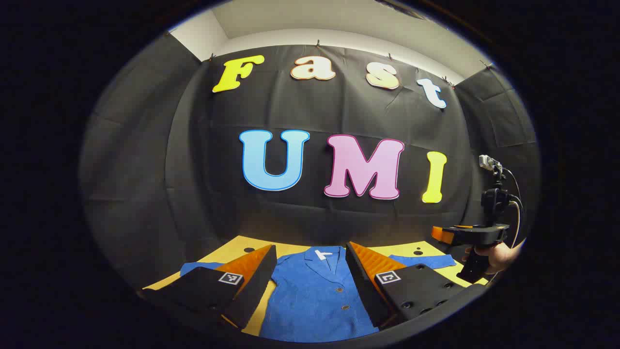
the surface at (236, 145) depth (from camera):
25 inches
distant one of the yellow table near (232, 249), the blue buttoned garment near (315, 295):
the yellow table
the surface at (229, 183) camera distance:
26 inches
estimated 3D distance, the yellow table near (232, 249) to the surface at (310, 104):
31 inches
